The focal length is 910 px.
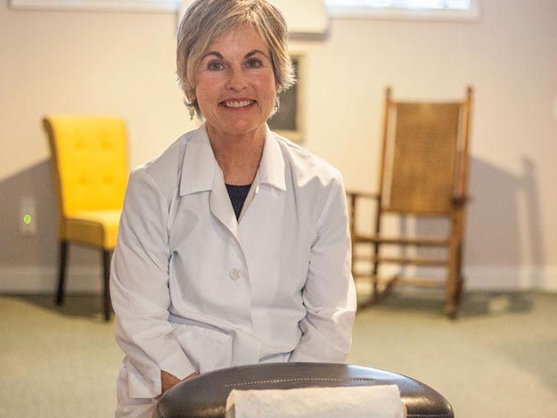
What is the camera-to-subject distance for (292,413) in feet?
3.61

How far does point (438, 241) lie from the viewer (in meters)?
4.57

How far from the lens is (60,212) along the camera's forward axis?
454cm

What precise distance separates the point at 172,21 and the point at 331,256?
3567 millimetres

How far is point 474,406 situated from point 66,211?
92.8 inches

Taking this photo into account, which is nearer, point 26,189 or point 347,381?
point 347,381

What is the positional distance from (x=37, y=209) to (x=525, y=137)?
279cm

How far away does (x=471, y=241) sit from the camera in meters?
5.26

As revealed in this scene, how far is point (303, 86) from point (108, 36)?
3.62ft

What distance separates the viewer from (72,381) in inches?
129

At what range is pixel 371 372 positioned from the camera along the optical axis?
1.30 meters

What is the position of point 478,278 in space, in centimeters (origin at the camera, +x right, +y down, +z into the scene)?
(116, 40, 528)

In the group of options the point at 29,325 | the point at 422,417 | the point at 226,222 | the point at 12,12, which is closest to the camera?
the point at 422,417

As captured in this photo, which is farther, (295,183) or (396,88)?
(396,88)

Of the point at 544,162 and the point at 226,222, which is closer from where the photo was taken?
the point at 226,222

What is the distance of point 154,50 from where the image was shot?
16.3ft

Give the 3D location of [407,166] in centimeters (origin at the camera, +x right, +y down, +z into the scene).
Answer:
(69, -23, 484)

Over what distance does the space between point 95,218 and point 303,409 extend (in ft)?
10.9

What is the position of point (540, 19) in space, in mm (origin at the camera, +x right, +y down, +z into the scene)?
(1494, -1082, 5191)

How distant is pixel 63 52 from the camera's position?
4.95 metres

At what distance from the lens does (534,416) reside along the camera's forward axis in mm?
2936

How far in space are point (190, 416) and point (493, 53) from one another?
14.4 ft

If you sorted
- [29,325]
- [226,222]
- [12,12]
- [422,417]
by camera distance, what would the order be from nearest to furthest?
[422,417] < [226,222] < [29,325] < [12,12]
